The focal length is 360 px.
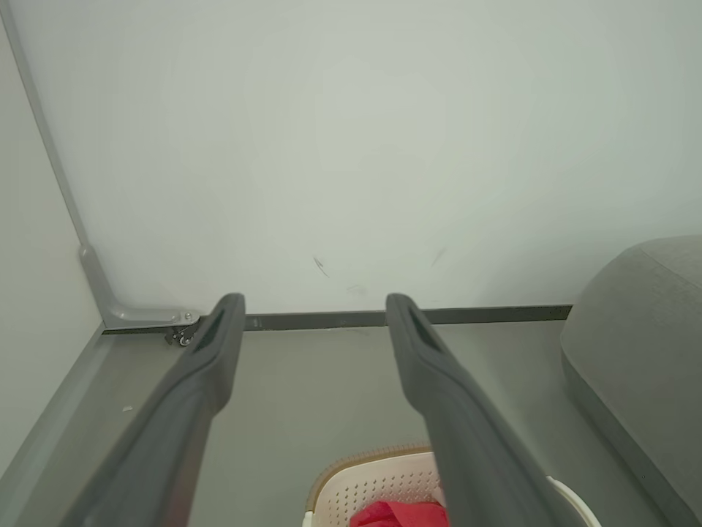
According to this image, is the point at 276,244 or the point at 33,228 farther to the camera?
the point at 276,244

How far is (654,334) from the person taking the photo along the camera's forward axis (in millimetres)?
510

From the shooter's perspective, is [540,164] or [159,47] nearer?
[159,47]

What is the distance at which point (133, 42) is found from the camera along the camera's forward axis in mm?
580

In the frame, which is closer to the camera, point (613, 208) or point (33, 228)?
point (33, 228)

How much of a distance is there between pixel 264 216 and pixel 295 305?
0.779 feet

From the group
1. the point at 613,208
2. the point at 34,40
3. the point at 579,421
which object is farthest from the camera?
the point at 613,208

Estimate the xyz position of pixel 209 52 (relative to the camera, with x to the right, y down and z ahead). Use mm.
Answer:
(-244, -365, 601)

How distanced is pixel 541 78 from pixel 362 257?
1.567ft

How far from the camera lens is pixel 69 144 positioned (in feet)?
2.079

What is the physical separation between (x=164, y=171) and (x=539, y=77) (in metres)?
0.728

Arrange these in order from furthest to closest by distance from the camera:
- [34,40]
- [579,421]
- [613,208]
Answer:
[613,208] > [579,421] > [34,40]

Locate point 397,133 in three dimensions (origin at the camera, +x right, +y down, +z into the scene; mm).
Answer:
(87, -248, 699)

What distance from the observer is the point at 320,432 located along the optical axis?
2.089 ft

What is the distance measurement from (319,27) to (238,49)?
143 millimetres

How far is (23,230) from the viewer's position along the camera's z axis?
1.763ft

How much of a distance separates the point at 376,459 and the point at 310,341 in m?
0.432

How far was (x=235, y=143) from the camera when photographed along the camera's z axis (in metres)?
0.674

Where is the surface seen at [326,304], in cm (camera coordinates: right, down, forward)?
(-6.1, 10.1, 86.8)

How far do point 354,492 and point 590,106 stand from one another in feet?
2.604

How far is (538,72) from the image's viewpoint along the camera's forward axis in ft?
2.199

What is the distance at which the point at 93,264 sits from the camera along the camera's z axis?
70.5 cm

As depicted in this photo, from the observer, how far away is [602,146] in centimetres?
74.7
